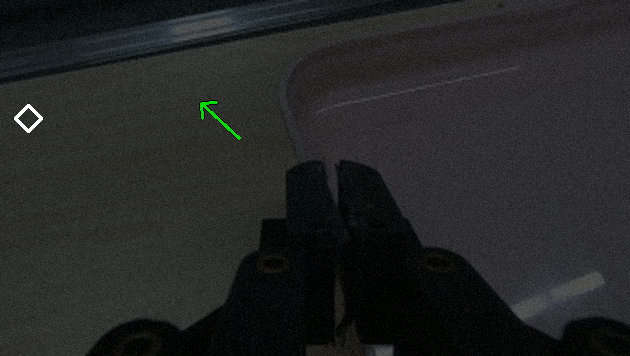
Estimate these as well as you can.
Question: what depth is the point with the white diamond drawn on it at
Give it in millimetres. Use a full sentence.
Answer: The point with the white diamond drawn on it sits 236 millimeters from the camera.

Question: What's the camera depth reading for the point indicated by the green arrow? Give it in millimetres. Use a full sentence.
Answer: The point indicated by the green arrow is at a depth of 250 millimeters.

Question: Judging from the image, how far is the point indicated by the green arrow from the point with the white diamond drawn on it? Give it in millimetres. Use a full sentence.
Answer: As the crow flies, the point indicated by the green arrow to the point with the white diamond drawn on it is 102 millimeters.

